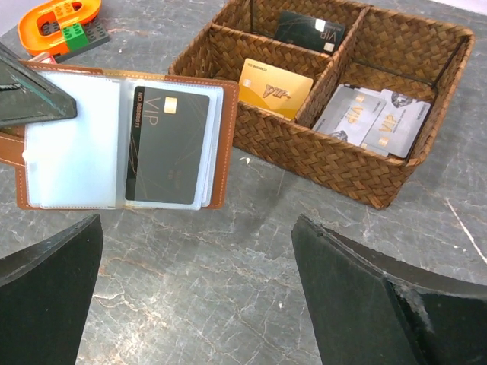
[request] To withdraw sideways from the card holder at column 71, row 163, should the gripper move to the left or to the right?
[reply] right
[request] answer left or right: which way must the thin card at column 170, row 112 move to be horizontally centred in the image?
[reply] right
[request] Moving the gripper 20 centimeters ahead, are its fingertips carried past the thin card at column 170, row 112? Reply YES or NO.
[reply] YES.
